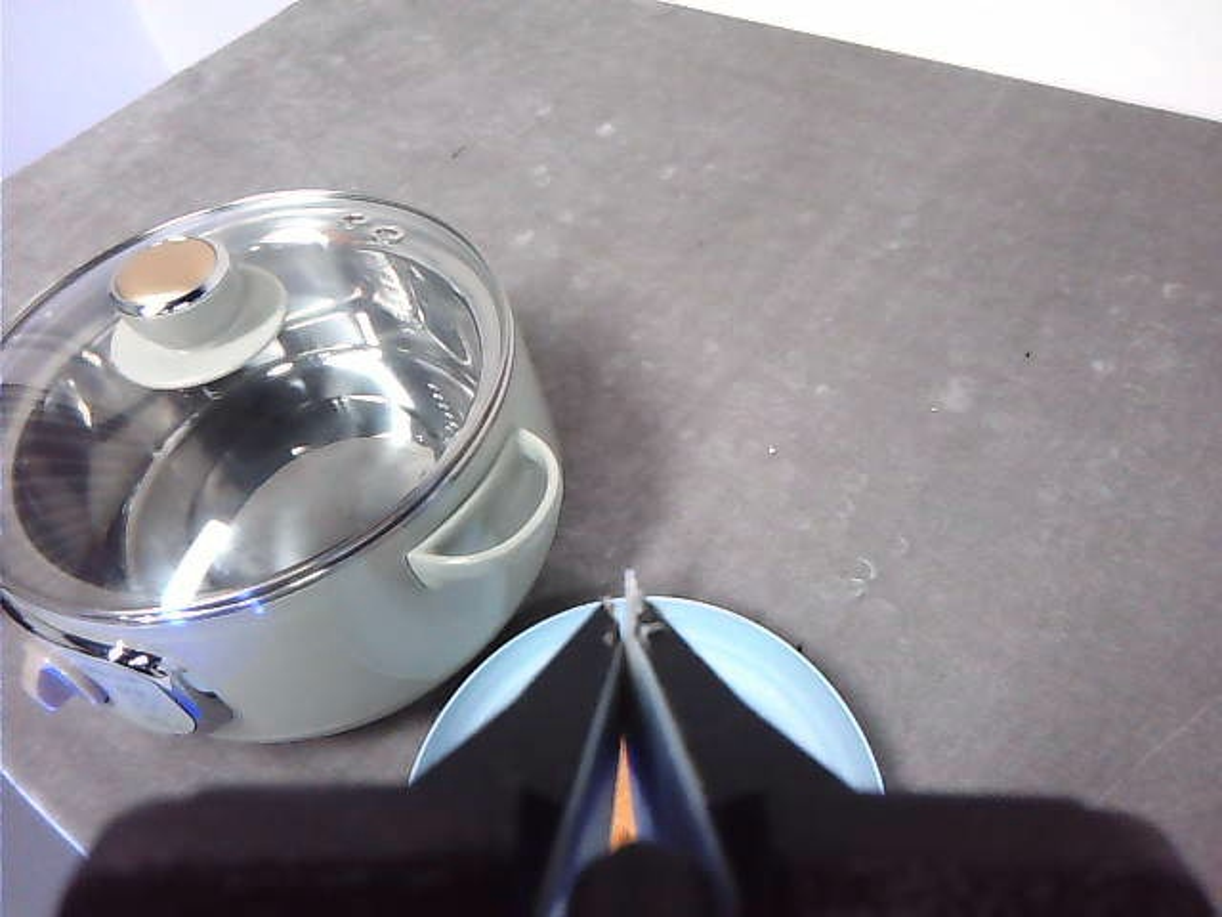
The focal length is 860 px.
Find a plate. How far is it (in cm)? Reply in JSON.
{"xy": [783, 698], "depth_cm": 39.1}
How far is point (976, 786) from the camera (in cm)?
37.0
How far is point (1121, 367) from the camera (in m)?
0.50
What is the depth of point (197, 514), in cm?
44.7
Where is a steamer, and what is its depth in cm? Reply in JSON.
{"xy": [365, 633], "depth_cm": 33.4}
